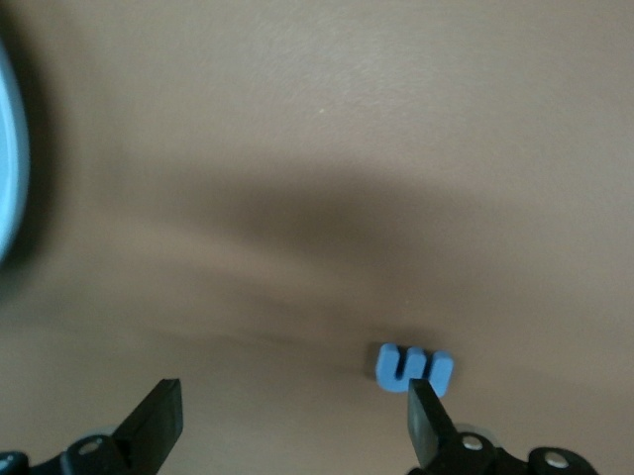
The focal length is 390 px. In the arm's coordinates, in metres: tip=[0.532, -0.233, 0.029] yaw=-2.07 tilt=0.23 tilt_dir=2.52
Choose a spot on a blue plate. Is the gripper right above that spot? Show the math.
Blue plate: at (14, 138)
Where the gripper would land: (302, 338)
Error right in the picture ≈ -0.106 m
Error up in the picture ≈ 0.105 m
Picture right, in the arm's axes = (cos(yaw), sin(yaw)) = (cos(-2.07), sin(-2.07)) = (-0.479, -0.878)
Picture up, in the arm's axes = (-sin(yaw), cos(yaw)) = (0.878, -0.479)
Move = error right × picture right + error up × picture up = -0.106 × (-0.479, -0.878) + 0.105 × (0.878, -0.479) = (0.143, 0.043) m
New position = tip + move = (0.532, -0.233) + (0.143, 0.043) = (0.675, -0.190) m
Length of the move = √(0.143² + 0.043²) = 0.149 m
Lined up (within 0.02 m)? 0.149 ≥ 0.02, so no
